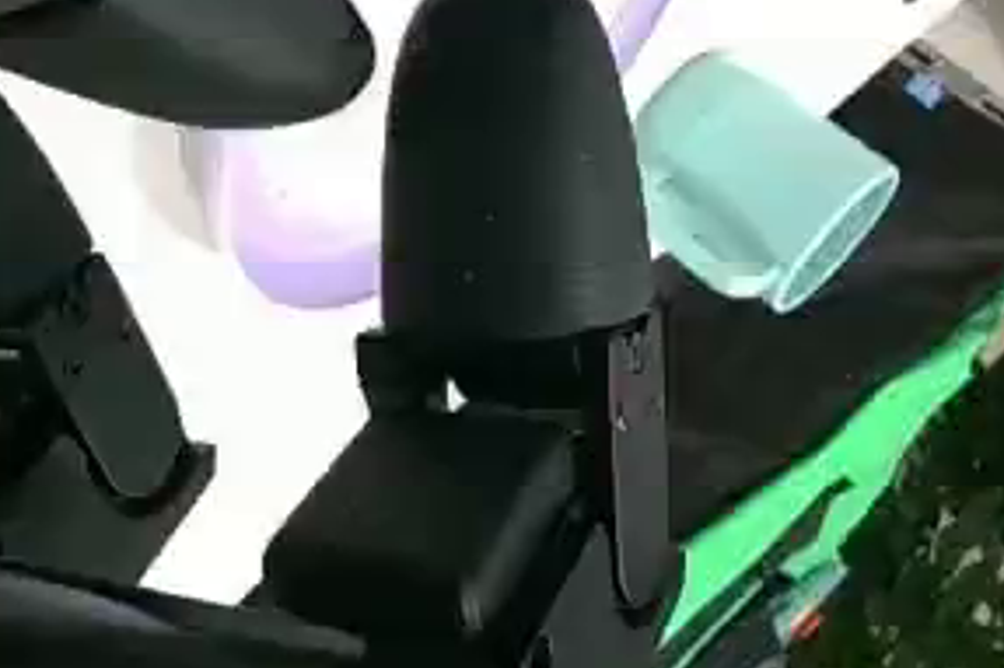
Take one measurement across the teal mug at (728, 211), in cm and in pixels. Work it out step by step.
True size: about 8.2 cm
Endpoints: (689, 269), (800, 107)
Size in pixels = sqrt((800 - 689)^2 + (269 - 107)^2) = 196 px
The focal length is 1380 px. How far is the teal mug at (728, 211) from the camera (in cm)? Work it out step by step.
Depth = focal length * true size / size in pixels = 1380 * 8.2 / 196 = 57.7 cm
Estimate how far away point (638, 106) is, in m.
0.58
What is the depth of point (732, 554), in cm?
111.7
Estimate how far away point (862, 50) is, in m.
0.76
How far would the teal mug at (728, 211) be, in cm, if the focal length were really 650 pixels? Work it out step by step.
Depth = focal length * true size / size in pixels = 650 * 8.2 / 196 = 27.2 cm
